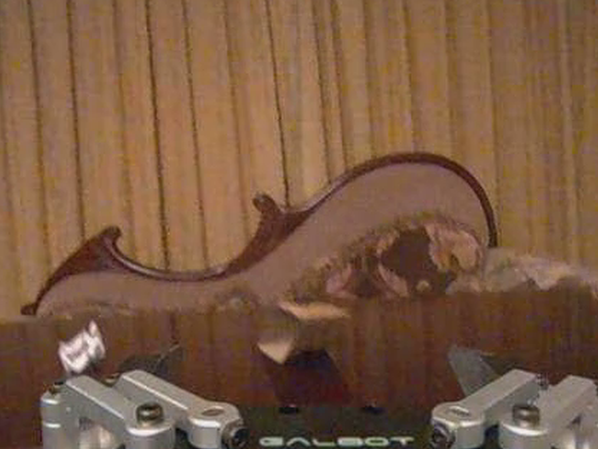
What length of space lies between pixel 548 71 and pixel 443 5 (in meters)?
0.551

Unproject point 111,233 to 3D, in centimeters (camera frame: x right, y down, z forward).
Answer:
(-68.1, 3.4, 202.5)

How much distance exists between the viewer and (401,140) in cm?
251.9

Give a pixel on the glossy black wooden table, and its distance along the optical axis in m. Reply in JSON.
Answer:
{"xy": [526, 354], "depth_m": 0.533}

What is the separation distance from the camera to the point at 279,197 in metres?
2.496

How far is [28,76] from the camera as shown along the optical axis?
249.2 cm

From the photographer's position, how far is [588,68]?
98.51 inches

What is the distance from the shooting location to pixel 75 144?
8.246ft

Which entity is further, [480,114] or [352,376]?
[480,114]

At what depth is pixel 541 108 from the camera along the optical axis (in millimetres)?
2509

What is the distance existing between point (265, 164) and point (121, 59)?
79.5 centimetres

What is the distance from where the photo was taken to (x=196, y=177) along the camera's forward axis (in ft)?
8.295

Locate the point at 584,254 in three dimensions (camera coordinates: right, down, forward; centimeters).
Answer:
(128.2, 13.3, 253.4)

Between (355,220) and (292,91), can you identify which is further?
(292,91)

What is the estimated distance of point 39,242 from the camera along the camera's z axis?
2555mm

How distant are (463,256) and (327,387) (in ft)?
4.310

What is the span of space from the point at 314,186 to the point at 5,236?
4.712ft

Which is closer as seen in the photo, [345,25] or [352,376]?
[352,376]
